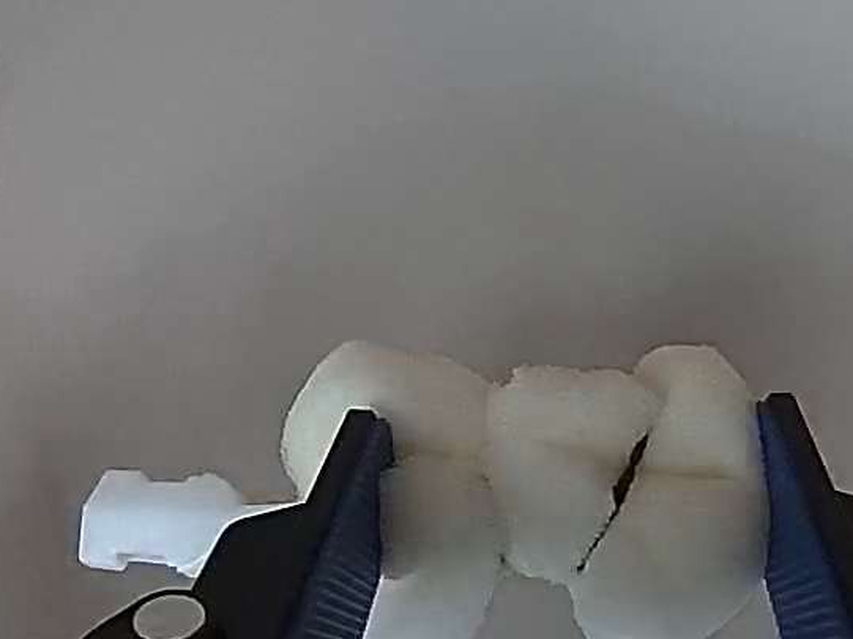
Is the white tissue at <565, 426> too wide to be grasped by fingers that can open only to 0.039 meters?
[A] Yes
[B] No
B
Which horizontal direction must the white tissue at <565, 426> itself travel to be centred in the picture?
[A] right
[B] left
B
